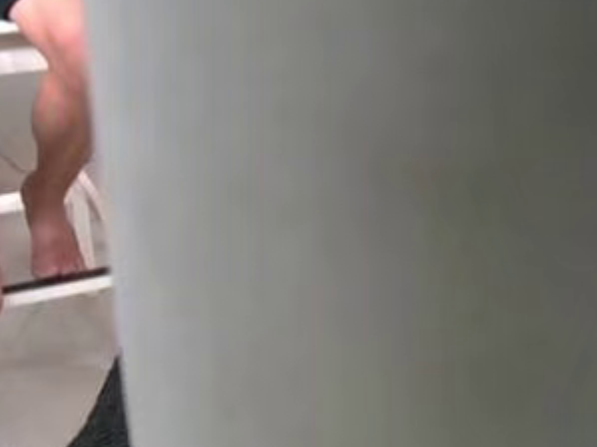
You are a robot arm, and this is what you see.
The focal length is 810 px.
camera range to the leg located at (506,234) - 49 mm
depth at the spot at pixel (588,322) - 50 mm
the spot at pixel (278,192) depth from viewpoint - 52 mm
d(the spot at pixel (278,192), the leg located at (506,234)) - 14 mm
estimated depth of the spot at pixel (280,438) - 57 mm
depth of the spot at pixel (394,254) - 51 mm
